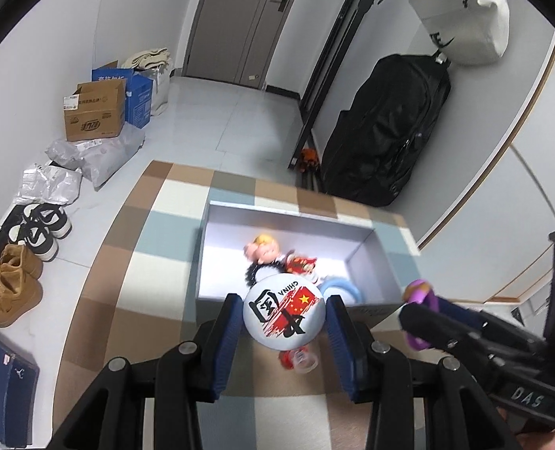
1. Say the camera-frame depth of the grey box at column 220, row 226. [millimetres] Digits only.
234
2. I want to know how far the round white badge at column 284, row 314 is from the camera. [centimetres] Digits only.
11.4
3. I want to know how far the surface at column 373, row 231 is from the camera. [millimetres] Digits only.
260
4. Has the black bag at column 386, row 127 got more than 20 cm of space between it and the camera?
Yep.
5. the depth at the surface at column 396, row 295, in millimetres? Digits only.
207
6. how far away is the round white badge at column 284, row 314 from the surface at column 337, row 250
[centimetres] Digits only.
18.1
